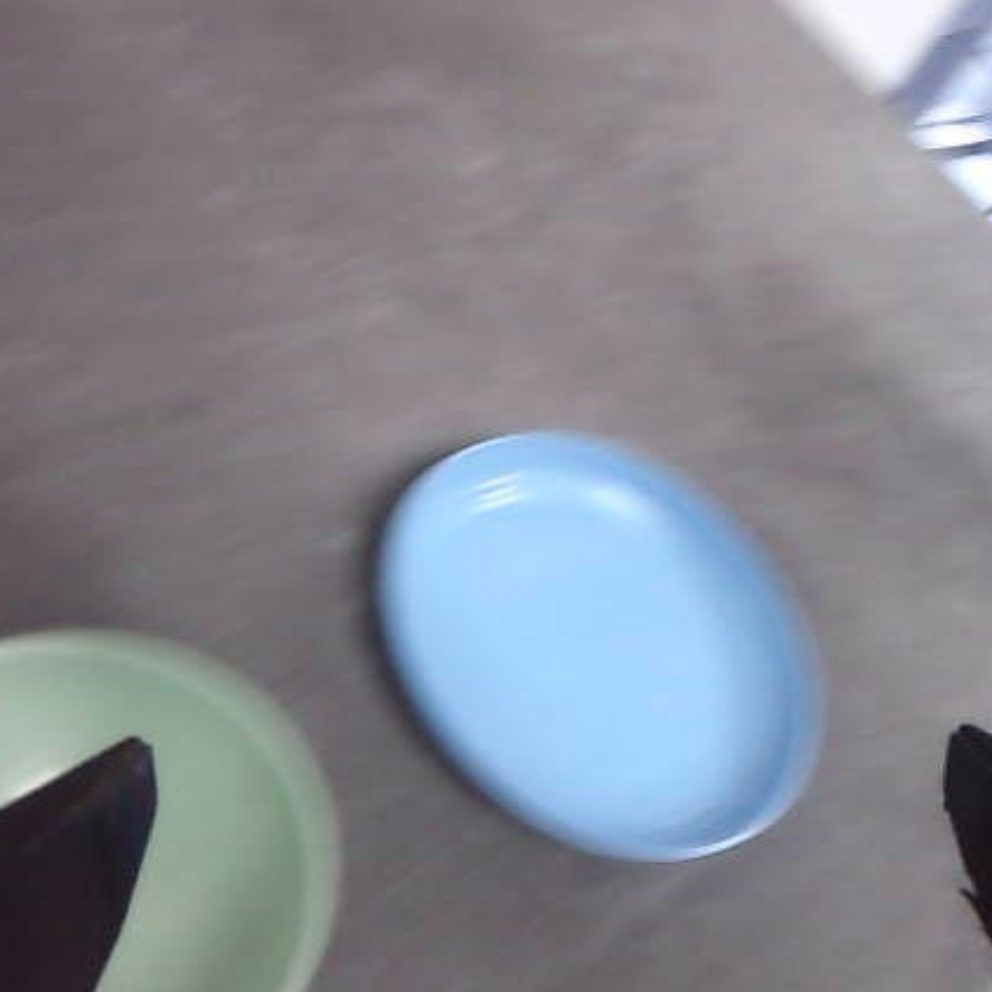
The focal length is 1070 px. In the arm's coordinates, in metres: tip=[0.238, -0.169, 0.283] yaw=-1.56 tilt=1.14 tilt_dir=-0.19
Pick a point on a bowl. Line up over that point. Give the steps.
Bowl: pixel (213, 882)
Going straight down, the gripper lands: below the image
Error right in the image ≈ -0.012 m
Error up in the image ≈ 0.083 m
Image right, in the arm's axes = (cos(yaw), sin(yaw)) = (cos(-1.56), sin(-1.56)) = (0.011, -1.000)
Image up, in the arm's axes = (-sin(yaw), cos(yaw)) = (1.000, 0.011)
Move = error right · image right + error up · image up = -0.012 · (0.011, -1.000) + 0.083 · (1.000, 0.011) = (0.083, 0.013) m
Target = tip + move = (0.238, -0.169) + (0.083, 0.013) = (0.321, -0.156) m
Distance to move = √(0.083² + 0.013²) = 0.084 m
Lined up to begin with (within 0.02 m)? 0.084 ≥ 0.02, so no
